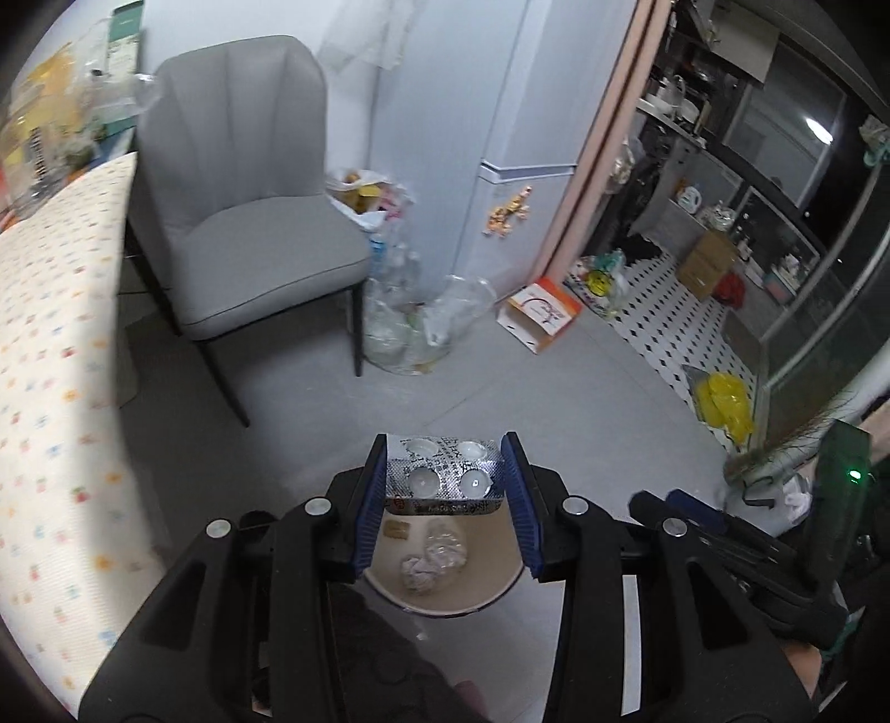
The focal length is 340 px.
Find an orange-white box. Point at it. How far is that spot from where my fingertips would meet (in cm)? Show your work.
Where the fingertips would meet: pixel (444, 446), depth ≈ 13.1 cm
Orange-white box: pixel (539, 317), depth ≈ 116.2 cm
Ahead = object depth - fingertip depth = 116.2 - 13.1 = 103.1 cm
Right of the fingertips ≈ 33.3 cm
Down from the fingertips ≈ -17.3 cm
Straight-line distance = sqrt(ahead^2 + right^2 + down^2) = sqrt(103.1^2 + 33.3^2 + (-17.3)^2) = 109.7 cm
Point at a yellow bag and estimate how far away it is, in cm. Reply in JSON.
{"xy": [723, 401], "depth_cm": 118.9}
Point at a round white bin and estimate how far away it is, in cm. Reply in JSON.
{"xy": [389, 559], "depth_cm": 53.2}
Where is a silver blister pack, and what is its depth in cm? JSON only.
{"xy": [445, 478], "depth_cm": 11.2}
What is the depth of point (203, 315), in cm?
49.6
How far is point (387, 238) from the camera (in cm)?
95.6
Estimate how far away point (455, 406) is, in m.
1.009
